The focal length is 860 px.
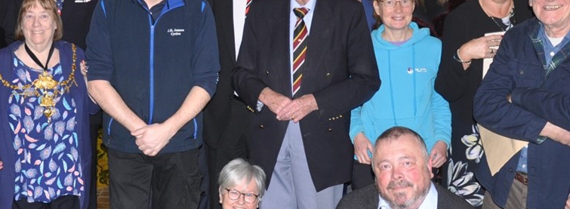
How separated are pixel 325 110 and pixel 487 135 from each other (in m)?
0.69

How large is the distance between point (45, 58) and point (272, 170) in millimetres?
1155

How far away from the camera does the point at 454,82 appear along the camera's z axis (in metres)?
3.86

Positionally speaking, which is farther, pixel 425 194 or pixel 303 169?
pixel 303 169

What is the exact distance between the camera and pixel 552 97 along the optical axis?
342 centimetres

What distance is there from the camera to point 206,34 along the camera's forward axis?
3.84 meters

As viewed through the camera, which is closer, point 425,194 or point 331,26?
point 425,194

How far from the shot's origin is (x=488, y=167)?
366 centimetres

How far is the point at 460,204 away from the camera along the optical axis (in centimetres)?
313

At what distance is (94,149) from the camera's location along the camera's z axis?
166 inches

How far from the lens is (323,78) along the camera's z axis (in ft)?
12.9

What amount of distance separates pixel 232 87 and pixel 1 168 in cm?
113

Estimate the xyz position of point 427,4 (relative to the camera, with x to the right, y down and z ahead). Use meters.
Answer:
(0.72, -0.51, 4.51)

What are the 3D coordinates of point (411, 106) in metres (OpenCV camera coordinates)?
(0.58, 0.01, 4.00)

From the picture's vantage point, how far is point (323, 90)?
3.87 metres

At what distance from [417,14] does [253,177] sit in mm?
1493

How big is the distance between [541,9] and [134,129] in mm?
1733

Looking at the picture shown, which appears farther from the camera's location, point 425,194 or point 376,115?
point 376,115

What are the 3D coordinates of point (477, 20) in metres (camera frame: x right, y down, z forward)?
(0.84, -0.37, 3.90)

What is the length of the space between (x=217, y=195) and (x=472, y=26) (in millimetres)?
1406

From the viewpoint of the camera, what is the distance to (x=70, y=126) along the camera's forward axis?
3.86 meters
